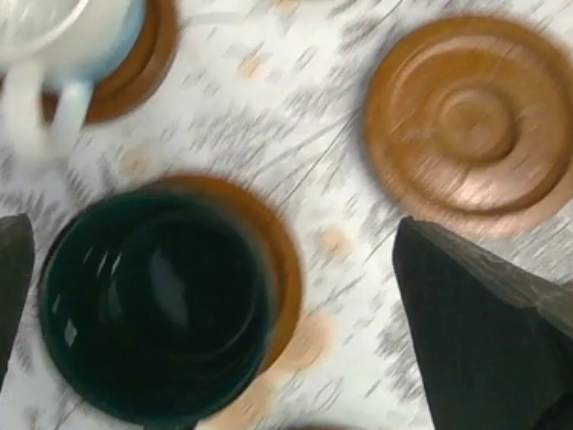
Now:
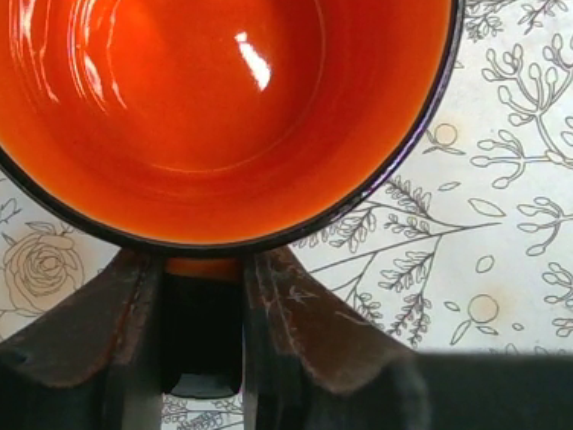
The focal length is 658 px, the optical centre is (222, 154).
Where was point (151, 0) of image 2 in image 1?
out of view
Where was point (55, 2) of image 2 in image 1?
out of view
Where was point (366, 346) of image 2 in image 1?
on the gripper
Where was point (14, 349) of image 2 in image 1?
on the gripper
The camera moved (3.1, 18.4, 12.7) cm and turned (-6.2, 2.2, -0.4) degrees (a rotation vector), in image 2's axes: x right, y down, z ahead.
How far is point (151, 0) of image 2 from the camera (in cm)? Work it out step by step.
In image 1: out of view, so can't triangulate
Estimated depth ≈ 14.6 cm
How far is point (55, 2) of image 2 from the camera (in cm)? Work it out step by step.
In image 1: out of view, so can't triangulate
Estimated depth ≈ 13.8 cm
